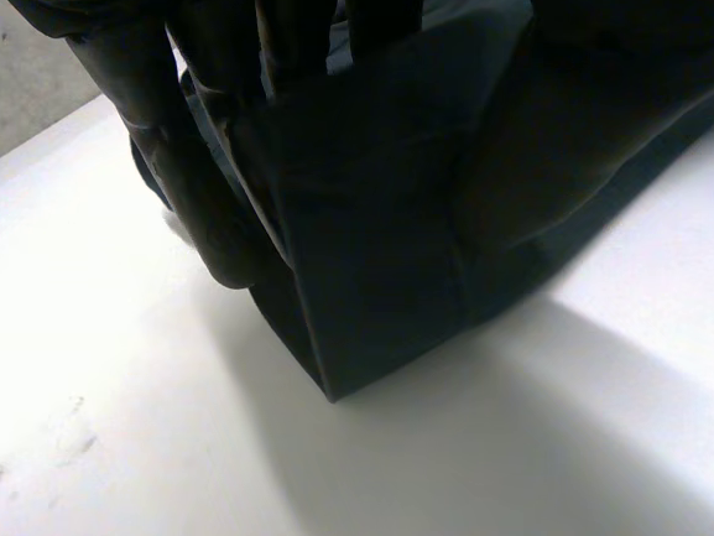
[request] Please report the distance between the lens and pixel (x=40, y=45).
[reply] 58.8 centimeters.
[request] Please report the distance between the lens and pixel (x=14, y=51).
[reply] 57.9 centimeters.
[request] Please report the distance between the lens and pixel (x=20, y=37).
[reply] 57.7 centimeters.
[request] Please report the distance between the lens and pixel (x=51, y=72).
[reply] 60.4 centimeters.
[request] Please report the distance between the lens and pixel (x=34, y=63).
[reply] 59.2 centimeters.
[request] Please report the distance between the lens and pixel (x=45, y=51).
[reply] 59.3 centimeters.
